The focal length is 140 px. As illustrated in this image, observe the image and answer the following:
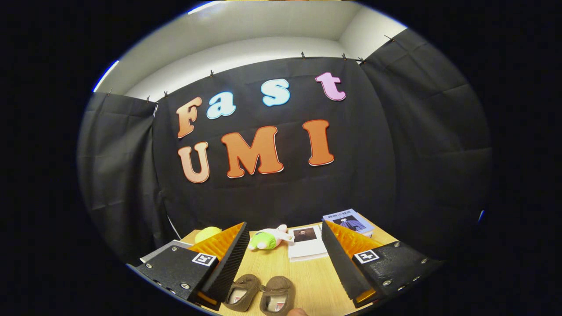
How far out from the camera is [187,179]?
0.863 meters

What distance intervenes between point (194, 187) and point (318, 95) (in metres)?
1.114

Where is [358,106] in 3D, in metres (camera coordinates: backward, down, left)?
(-0.804, -0.438, -0.497)

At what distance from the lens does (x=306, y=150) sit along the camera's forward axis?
82.4 centimetres

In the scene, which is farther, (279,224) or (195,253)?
(279,224)

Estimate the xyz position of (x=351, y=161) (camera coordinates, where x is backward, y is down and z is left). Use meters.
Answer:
(-0.814, -0.014, -0.409)

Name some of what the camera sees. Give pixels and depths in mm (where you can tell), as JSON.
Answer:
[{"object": "white booklet", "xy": [307, 247], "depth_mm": 467}, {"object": "blue-covered book", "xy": [349, 221], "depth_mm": 489}, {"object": "yellow-green ball", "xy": [207, 233], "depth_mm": 555}, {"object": "person", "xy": [298, 312]}, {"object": "wooden table", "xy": [314, 281]}]

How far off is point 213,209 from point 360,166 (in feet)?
3.324

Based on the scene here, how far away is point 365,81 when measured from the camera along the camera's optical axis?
77.9cm

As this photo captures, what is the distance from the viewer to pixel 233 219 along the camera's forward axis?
849 mm

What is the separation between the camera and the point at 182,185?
0.864 meters

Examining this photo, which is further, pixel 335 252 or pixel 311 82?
pixel 311 82

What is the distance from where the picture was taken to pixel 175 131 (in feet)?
2.855

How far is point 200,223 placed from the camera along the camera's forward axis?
0.863 m

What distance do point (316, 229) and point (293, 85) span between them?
975 millimetres

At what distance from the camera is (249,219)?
843 mm

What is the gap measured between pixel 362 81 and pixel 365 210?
105.5cm

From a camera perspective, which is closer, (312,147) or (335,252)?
(335,252)
